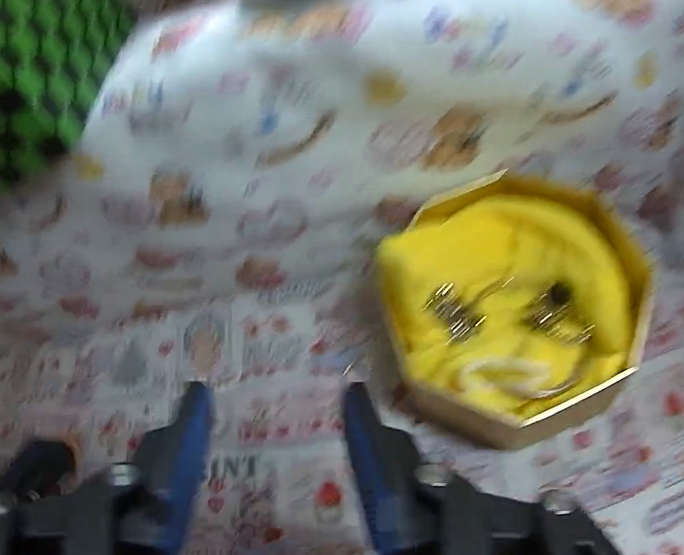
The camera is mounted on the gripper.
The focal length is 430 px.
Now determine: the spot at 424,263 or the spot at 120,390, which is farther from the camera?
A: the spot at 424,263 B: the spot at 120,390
B
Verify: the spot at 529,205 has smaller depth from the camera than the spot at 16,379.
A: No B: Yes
B
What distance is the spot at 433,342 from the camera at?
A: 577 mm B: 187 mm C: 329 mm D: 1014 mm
B
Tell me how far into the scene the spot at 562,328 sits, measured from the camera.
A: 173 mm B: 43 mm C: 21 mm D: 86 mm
A
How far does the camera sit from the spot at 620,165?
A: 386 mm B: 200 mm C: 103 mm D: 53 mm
B
